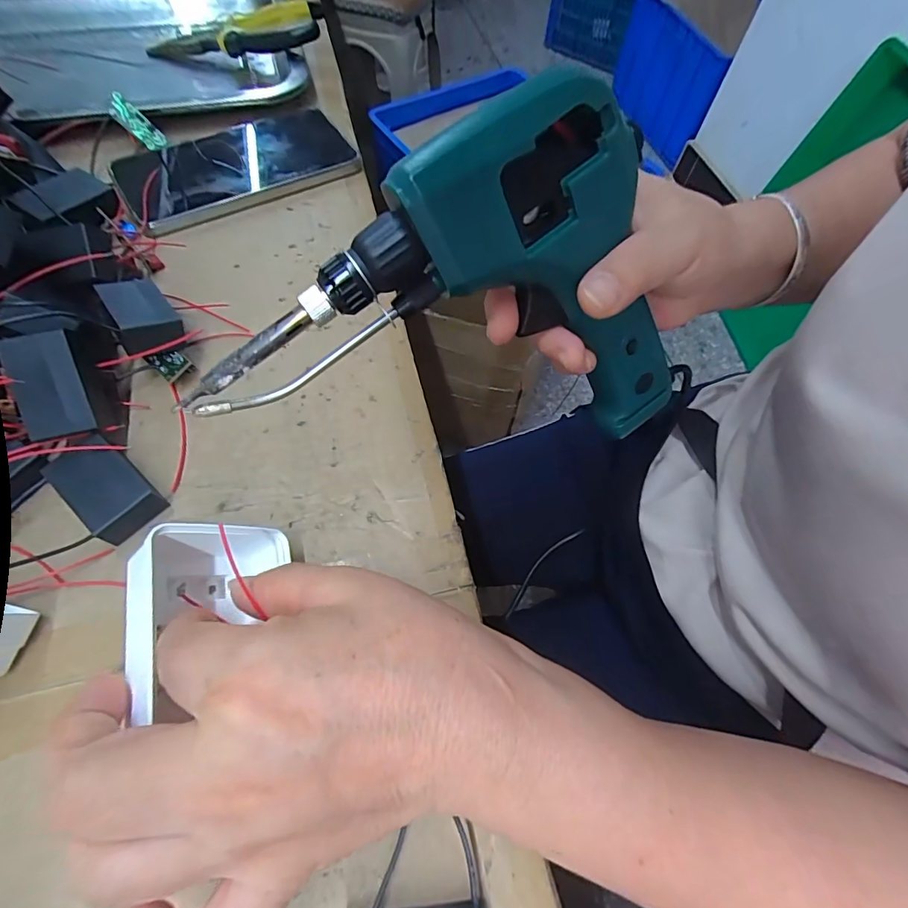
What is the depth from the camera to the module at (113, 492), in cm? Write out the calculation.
Edges: (63, 452), (132, 535)
Physical span across the view: about 5.1 cm
Span in the image = sqrt((132 - 63)^2 + (535 - 452)^2) = 108 px
Focal length: about 460 px
Distance = focal length * physical span / span in the image = 460 * 5.1 / 108 = 21.7 cm
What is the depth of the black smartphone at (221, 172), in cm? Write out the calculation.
Edges: (123, 202), (341, 136)
Physical span across the view: about 16.8 cm
Span in the image = sqrt((341 - 123)^2 + (202 - 136)^2) = 228 px
Distance = focal length * physical span / span in the image = 460 * 16.8 / 228 = 33.9 cm
